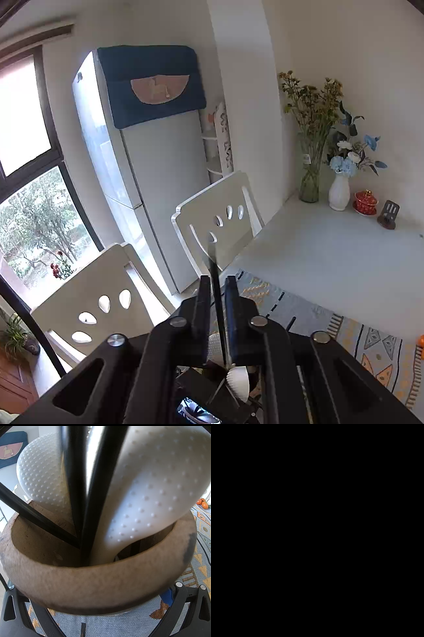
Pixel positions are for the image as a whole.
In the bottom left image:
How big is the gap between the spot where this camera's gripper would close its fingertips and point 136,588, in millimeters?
94

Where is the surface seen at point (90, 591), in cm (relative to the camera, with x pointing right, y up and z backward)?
(-0.7, -2.8, -4.1)

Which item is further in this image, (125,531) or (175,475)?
(125,531)

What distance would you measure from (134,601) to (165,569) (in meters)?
0.02

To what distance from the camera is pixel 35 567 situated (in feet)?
0.13

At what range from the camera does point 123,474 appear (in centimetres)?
4.1

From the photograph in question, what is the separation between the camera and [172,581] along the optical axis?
0.124 ft

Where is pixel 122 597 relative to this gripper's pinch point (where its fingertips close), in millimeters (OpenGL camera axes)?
(7, 10, 93)

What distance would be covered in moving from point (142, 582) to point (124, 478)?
0.05m

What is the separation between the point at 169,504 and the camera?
0.130 ft

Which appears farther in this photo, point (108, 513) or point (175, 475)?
point (108, 513)

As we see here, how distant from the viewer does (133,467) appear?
1.48 inches

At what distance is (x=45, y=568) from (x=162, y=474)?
0.232ft

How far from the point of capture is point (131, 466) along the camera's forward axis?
3.8 cm

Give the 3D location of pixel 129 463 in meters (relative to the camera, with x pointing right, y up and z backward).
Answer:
(0.011, 0.031, -0.037)

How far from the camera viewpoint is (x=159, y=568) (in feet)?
0.13

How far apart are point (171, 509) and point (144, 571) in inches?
1.28

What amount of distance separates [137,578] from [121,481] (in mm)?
45

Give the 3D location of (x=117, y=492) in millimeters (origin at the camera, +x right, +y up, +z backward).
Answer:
(6, 20, -47)

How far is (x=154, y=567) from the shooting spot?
0.04 metres

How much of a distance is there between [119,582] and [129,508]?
36 millimetres

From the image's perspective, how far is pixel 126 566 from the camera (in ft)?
0.13

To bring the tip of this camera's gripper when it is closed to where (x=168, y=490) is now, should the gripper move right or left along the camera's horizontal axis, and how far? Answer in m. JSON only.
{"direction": "right", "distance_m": 0.028}
